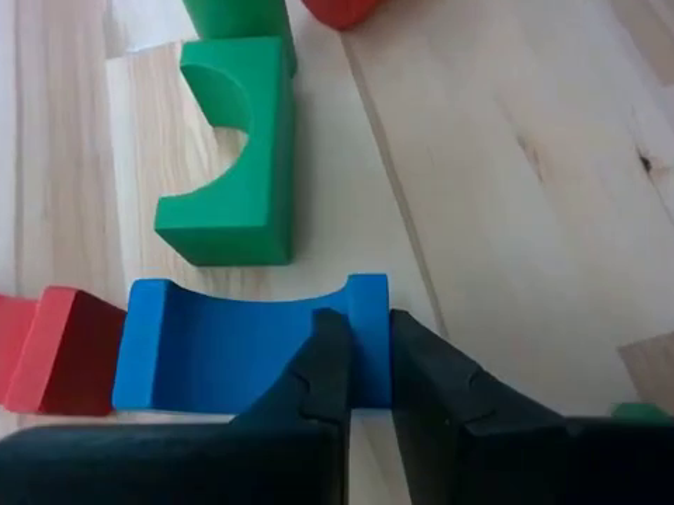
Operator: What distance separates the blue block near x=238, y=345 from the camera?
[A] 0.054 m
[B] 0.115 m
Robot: B
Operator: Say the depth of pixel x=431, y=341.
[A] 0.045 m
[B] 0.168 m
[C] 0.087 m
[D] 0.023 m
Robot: C
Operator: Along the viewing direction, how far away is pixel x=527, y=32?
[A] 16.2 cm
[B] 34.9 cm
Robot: A
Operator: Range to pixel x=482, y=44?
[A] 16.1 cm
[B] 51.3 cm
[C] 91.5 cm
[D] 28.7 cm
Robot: A
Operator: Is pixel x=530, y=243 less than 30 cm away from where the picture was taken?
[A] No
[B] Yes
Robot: B
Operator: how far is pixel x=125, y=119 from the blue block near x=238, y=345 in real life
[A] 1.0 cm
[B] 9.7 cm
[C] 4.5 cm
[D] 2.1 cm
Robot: B
